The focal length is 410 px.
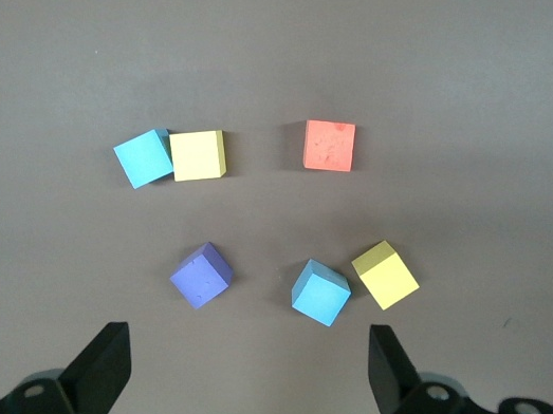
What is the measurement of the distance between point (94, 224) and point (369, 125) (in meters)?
0.432

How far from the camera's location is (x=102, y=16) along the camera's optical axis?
0.554m

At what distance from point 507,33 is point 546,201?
0.252 meters

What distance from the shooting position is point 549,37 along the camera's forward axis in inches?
22.10

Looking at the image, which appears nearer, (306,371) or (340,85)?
(340,85)

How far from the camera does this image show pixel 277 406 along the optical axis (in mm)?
675

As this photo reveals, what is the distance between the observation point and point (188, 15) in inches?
21.83

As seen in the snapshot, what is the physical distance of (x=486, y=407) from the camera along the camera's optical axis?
67.6 cm

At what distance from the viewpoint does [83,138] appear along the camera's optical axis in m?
0.588

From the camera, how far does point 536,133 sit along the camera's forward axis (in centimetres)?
58.8

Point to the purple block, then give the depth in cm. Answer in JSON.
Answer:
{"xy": [200, 275], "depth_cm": 56.7}

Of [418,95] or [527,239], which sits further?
[527,239]

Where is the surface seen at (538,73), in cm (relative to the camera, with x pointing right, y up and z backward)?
(37.1, 18.9, -57.1)

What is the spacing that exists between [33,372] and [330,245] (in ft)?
1.709

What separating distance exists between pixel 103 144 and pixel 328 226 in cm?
35.1

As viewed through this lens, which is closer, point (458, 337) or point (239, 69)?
point (239, 69)

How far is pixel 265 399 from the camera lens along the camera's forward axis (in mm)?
673

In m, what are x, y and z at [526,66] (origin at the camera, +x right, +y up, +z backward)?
(0.352, 0.199, -0.569)
